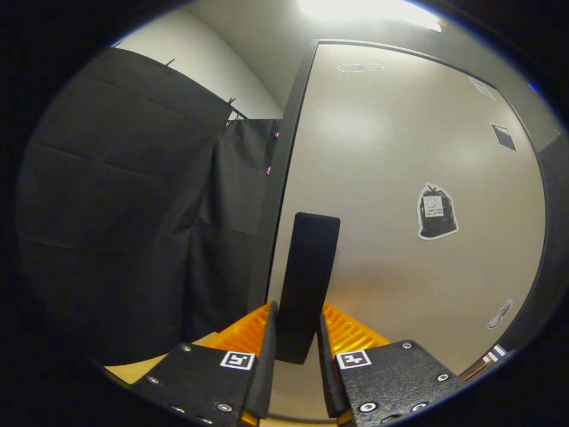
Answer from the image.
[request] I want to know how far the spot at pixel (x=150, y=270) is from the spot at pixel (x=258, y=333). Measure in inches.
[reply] 31.4 inches
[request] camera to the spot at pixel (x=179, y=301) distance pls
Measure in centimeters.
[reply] 71.2 centimeters
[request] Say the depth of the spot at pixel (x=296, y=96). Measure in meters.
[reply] 0.174 meters
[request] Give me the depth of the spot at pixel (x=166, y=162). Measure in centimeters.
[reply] 72.7 centimeters
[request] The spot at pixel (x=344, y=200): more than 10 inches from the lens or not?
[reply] No
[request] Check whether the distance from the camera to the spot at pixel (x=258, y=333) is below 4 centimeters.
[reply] No
